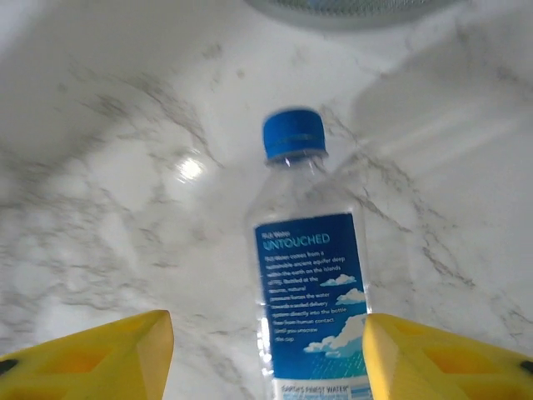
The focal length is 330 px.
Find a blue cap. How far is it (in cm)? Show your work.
Pixel: (292, 134)
Opposite edges: (263, 136), (323, 128)
Size in the image = √((323 − 263)² + (136 − 128)²) = 61 px
Physical size ≈ 2.7 cm
Depth = focal length × physical size / size in the image = 330 × 2.7 / 61 = 14.6 cm
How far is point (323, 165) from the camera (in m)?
0.188
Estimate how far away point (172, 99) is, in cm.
21.5
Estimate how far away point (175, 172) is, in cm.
20.8
